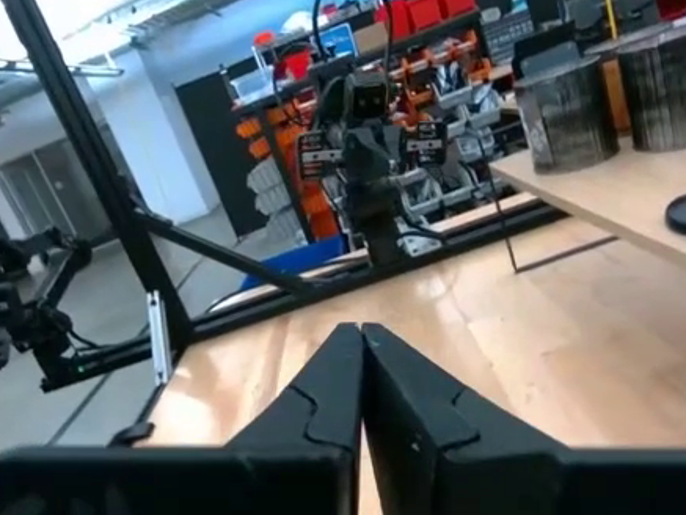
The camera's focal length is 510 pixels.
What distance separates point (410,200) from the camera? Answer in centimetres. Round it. 245 cm.
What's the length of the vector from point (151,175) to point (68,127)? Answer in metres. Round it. 4.56 m.
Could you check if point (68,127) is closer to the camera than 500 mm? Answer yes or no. No.
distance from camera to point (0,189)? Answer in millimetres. 4506 mm.
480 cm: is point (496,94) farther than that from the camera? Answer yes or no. No.
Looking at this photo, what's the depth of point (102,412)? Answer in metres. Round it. 2.81 m.
